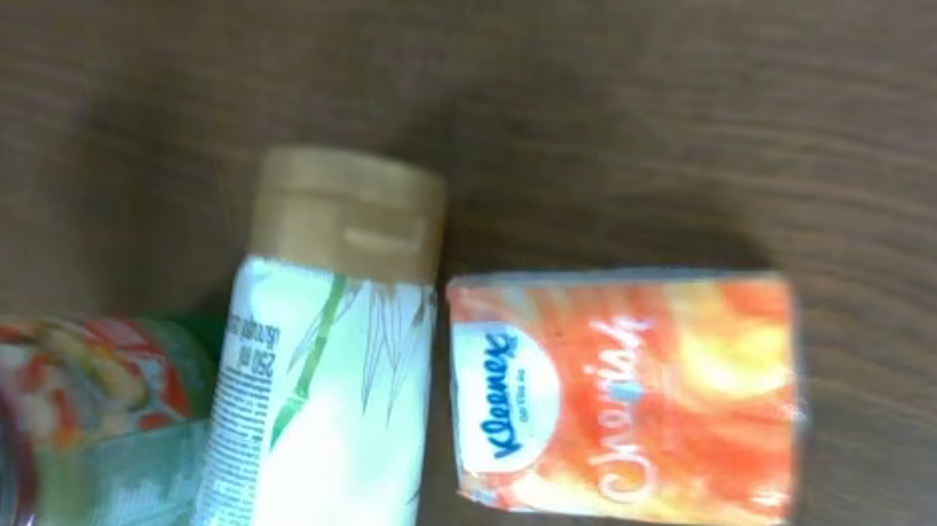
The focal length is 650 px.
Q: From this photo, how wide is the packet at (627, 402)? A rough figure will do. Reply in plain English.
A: Just about 3 inches.
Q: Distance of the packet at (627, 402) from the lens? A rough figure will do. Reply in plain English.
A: 5 inches or so.
